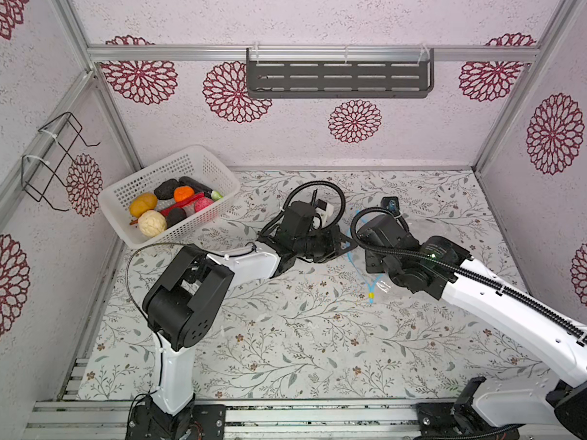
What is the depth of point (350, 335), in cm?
87.7
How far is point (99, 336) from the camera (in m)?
0.874
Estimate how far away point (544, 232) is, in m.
0.977
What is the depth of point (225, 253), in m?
0.593
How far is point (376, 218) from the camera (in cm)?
60.0
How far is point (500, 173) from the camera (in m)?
1.190
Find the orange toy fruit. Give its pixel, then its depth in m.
(184, 193), 1.105 m
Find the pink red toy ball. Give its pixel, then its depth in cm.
(202, 204), 105.4 cm
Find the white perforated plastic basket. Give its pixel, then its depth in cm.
(115, 197), 106.0 cm
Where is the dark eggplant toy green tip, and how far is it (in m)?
(199, 187), 1.143 m
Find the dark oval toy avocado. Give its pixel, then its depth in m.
(176, 215), 1.042 m
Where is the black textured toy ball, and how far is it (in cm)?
(164, 191), 110.6 cm
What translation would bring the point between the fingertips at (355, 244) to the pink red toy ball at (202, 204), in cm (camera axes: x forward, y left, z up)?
16.1, 42.3, 10.1
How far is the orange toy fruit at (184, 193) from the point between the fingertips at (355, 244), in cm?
55.1
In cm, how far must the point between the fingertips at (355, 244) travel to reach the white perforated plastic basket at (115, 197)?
71.1
